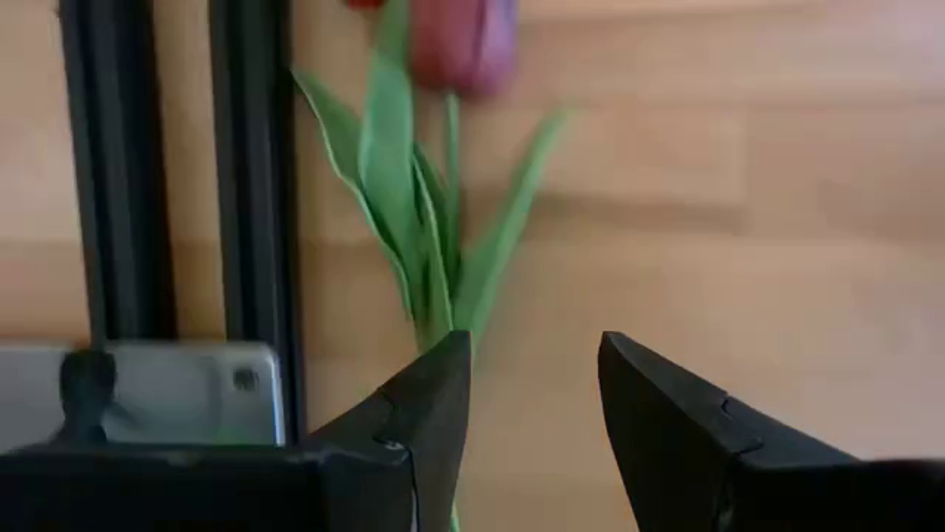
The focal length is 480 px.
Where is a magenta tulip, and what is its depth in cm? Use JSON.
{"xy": [462, 36], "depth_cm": 14.8}
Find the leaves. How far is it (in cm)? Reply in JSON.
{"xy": [430, 253], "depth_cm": 17.0}
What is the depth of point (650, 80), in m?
0.162
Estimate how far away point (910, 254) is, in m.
0.162
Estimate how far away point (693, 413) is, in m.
0.066
